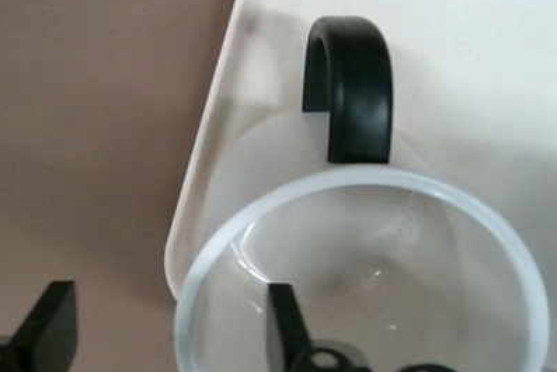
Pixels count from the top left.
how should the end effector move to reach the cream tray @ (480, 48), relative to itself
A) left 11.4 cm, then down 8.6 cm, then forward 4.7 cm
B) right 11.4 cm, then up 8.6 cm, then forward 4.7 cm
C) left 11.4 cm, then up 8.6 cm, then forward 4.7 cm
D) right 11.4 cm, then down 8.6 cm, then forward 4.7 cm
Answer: B)
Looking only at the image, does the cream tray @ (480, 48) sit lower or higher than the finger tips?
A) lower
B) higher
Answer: B)
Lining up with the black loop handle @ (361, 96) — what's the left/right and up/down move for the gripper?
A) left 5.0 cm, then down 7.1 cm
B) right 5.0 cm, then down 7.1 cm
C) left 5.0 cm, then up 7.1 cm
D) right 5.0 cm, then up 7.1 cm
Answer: D)
